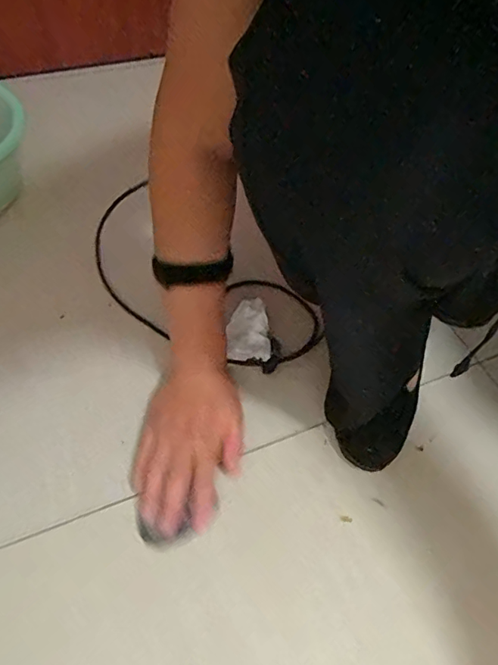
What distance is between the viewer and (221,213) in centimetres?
42.9

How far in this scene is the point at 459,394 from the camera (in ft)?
1.829

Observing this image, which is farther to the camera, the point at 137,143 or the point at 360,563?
the point at 137,143

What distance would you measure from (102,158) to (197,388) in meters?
0.467

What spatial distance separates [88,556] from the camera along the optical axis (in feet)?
1.409

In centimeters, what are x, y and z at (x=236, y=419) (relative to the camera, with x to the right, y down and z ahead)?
(-1.2, 8.7, 47.9)

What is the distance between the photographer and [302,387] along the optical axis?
53.1cm

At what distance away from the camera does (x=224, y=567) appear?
1.427 feet

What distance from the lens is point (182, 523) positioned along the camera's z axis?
44.4cm

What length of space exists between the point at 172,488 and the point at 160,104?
33.2 cm

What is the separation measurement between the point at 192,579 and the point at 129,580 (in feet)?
0.181

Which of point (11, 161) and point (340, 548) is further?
point (11, 161)

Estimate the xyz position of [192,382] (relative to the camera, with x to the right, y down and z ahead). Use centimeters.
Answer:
(-5.6, 5.0, 48.1)

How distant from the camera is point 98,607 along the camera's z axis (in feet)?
1.343

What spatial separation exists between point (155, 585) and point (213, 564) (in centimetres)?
5.2

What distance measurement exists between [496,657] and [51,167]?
2.593 feet

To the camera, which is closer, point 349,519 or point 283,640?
point 283,640

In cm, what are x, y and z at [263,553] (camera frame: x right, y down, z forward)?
(1.4, 20.4, 44.5)

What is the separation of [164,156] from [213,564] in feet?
1.175

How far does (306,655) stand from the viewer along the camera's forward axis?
1.333ft

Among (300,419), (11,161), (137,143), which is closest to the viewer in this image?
(300,419)

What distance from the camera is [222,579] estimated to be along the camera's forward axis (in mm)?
430

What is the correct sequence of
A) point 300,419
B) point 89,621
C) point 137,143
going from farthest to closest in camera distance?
point 137,143, point 300,419, point 89,621
